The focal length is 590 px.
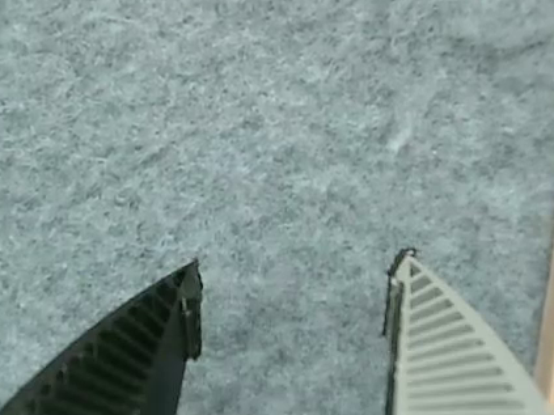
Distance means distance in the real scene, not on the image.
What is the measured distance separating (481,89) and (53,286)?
0.355 ft

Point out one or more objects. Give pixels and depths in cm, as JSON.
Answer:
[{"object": "carpet", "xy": [144, 76], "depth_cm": 13.2}]

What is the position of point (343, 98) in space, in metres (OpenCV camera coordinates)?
(0.015, -0.024, 0.133)

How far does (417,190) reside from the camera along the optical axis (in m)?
0.135

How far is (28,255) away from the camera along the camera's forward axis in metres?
0.139

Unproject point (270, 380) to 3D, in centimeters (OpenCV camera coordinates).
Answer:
(-0.2, 4.1, 14.3)

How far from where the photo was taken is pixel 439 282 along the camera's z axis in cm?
11.7

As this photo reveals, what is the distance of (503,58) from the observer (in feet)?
0.430

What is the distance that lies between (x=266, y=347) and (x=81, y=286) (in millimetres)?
47

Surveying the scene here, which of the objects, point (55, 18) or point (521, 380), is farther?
point (55, 18)

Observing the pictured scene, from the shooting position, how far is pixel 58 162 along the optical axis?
0.135 metres

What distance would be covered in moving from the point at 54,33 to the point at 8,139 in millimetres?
27

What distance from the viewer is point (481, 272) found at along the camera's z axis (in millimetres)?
139

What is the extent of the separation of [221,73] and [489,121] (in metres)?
0.060

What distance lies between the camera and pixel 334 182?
0.444 ft

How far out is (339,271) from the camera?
139 mm
